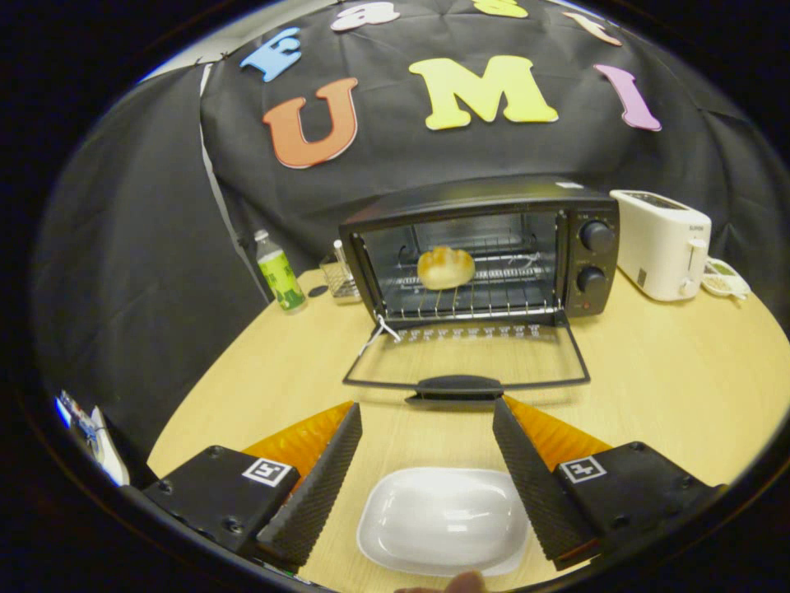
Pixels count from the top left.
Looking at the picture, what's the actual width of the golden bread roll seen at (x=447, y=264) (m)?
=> The real width of the golden bread roll seen at (x=447, y=264) is roughly 0.072 meters.
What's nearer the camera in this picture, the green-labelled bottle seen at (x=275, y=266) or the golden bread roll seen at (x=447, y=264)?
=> Weighing the green-labelled bottle seen at (x=275, y=266) against the golden bread roll seen at (x=447, y=264) for camera distance, the nearer is the golden bread roll.
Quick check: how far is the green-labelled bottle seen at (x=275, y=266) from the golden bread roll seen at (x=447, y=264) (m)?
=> The green-labelled bottle seen at (x=275, y=266) and the golden bread roll seen at (x=447, y=264) are 0.349 meters apart.
